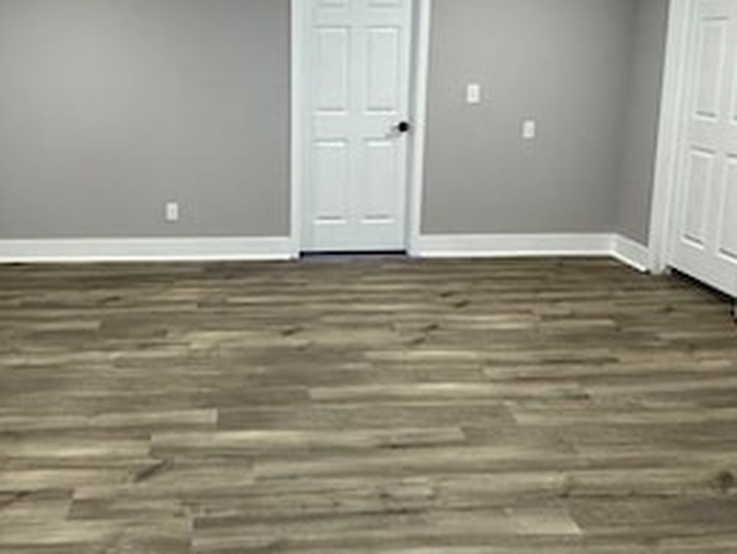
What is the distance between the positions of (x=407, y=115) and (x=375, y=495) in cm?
311

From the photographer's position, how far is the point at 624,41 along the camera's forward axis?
5220mm

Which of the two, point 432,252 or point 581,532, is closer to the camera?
point 581,532

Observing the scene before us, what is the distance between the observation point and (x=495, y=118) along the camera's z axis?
205 inches

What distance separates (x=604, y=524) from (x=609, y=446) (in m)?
0.50

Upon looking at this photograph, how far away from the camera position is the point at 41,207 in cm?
480

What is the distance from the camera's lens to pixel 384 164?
5.25 m

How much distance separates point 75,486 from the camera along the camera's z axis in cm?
256

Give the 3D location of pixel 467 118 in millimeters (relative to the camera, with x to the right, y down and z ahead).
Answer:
(638, -1130, 5179)

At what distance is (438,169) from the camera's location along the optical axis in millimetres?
5250

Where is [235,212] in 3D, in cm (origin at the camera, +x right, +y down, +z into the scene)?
(-96, -47, 508)

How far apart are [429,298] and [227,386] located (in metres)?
1.63

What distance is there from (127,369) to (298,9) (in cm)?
265

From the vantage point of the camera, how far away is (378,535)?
2.46 m

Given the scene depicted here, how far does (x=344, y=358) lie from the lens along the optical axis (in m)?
3.67

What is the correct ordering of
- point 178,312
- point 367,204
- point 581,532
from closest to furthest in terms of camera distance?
point 581,532
point 178,312
point 367,204

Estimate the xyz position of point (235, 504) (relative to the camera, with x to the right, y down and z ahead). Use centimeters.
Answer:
(-46, 73, 254)

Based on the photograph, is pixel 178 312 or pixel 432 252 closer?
pixel 178 312

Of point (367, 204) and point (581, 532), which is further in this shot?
point (367, 204)

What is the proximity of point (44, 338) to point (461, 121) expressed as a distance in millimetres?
3069

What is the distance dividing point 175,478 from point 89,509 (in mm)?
315

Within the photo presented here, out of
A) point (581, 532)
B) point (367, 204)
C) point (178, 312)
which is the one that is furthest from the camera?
point (367, 204)

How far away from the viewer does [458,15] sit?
16.2 ft
